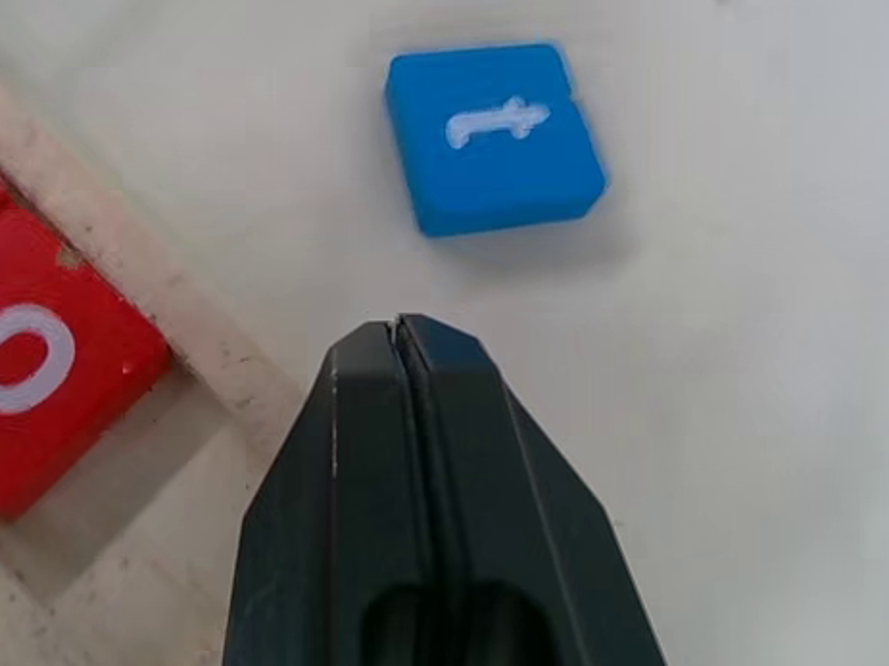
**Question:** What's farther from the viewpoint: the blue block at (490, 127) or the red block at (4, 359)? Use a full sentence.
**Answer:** Of the blue block at (490, 127) and the red block at (4, 359), the one sitting further away is the blue block.

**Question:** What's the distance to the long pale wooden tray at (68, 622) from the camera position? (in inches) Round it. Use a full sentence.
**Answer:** In this image, the depth of the long pale wooden tray at (68, 622) is roughly 4 in.

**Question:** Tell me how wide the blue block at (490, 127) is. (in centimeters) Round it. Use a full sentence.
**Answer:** A grasp on the blue block at (490, 127) requires a jaw opening of about 3 cm.

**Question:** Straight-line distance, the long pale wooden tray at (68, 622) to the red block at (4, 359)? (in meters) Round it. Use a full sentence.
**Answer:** Measured point to point, the long pale wooden tray at (68, 622) and the red block at (4, 359) are 0.04 m apart.

